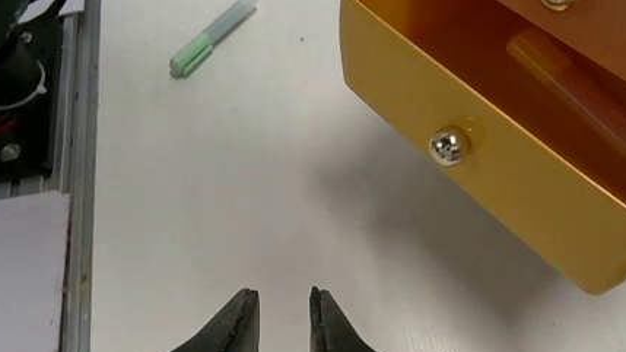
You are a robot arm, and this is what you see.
Input: How far should you strafe to line up with the open orange drawer near [498, 196]? Answer in a sentence.
Output: Measured sideways from the fingers, the position of the open orange drawer near [498, 196] is 114 millimeters to the right.
Input: How far to the side of the end effector does the orange pen near [578, 101] lie? Answer in a sentence.
Output: The lateral move that lines the hand up with the orange pen near [578, 101] is 176 millimeters to the right.
Input: Distance the end effector must still advance to come level with the open orange drawer near [498, 196]? Answer in a sentence.
Output: In the gripper's forward direction, the gap from the tips to the open orange drawer near [498, 196] measures 145 millimeters.
Input: Distance from the jaw tips to the orange pen near [578, 101] along the approach axis? Answer in a sentence.
Output: Along the gripper's pointing direction, the orange pen near [578, 101] lies ahead of the fingertips by 216 millimeters.
